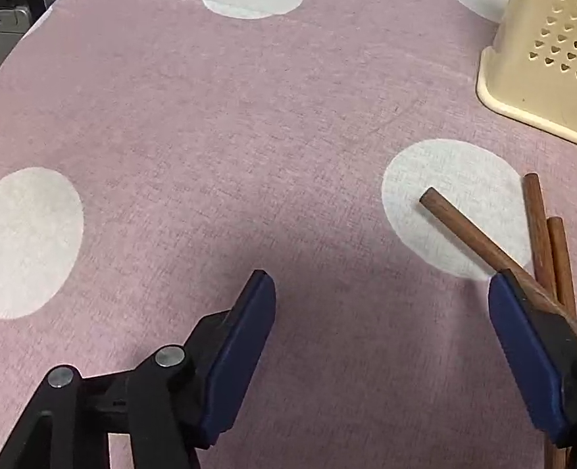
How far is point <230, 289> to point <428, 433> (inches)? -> about 3.1 inches
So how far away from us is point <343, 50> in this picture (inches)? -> about 7.9 inches
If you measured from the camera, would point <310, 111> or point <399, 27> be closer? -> point <310, 111>
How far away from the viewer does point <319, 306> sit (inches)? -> about 5.2 inches
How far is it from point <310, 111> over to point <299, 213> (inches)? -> about 2.1 inches
